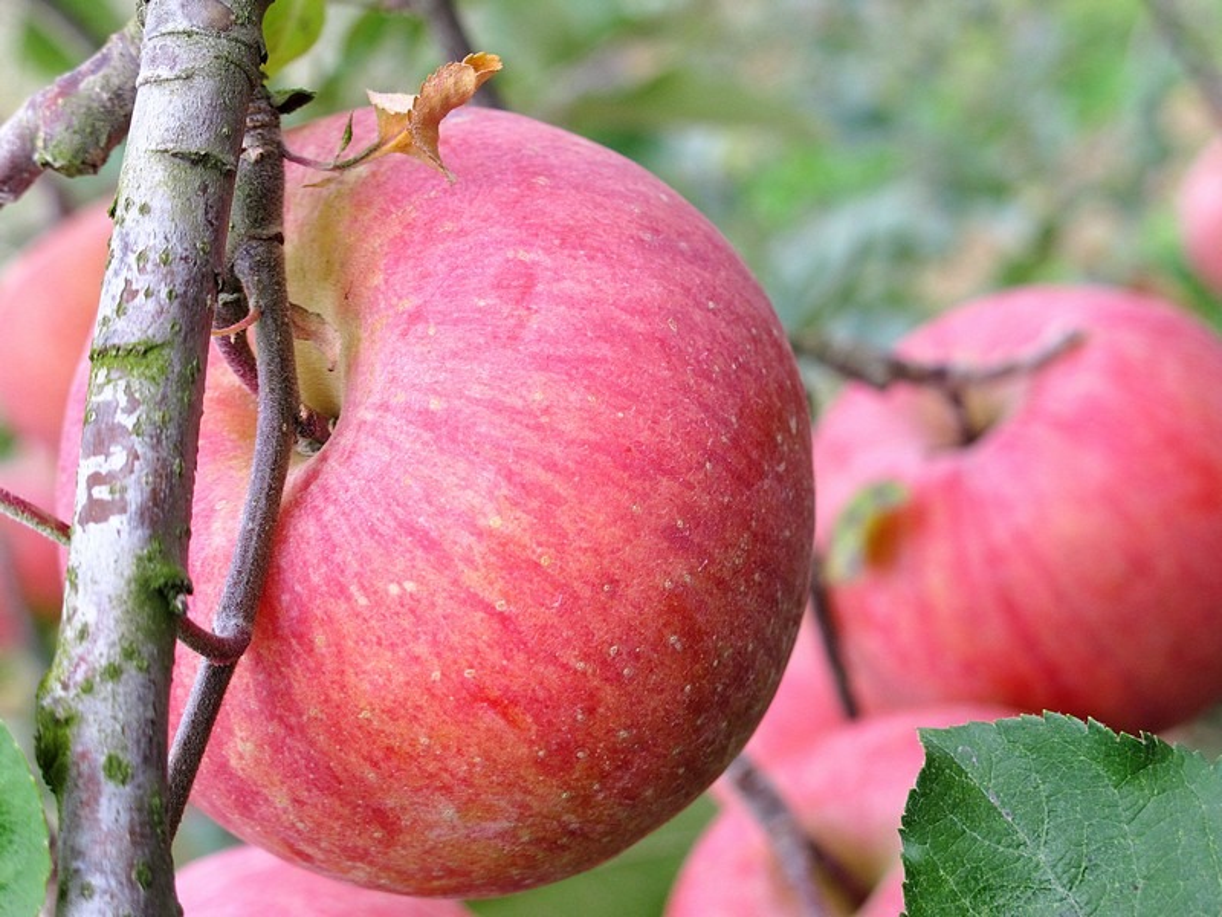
The tree branch at (271, 433) is how far from the ripe apple on branch at (503, 520)?
A. 1.4 centimetres B. 2.8 centimetres
B
How far does pixel (132, 329) sit from pixel (284, 661)?
A. 2.5 centimetres B. 4.0 centimetres
B
Find the distance between pixel (284, 661) and the camera.
A. 6.2 centimetres B. 39.3 centimetres C. 21.3 centimetres D. 11.5 centimetres
C
What is the distance between pixel (64, 771) and pixel (581, 563), measured point to point?
A. 3.1 centimetres B. 1.7 centimetres C. 0.9 centimetres D. 5.7 centimetres
D
Depth reading at the tree branch at (271, 433)?
A. 5.1 centimetres B. 21.7 centimetres C. 10.6 centimetres
B
Guess how far the ripe apple on branch at (503, 520) is from the lens.
A. 14.3 centimetres B. 21.0 centimetres
B
What's the camera depth reading for pixel (132, 329)?
A. 4.6 centimetres B. 9.5 centimetres C. 40.1 centimetres D. 19.5 centimetres
D
Pixel (64, 771) vs pixel (581, 563): is the first one nearer the camera?
A. Yes B. No
A
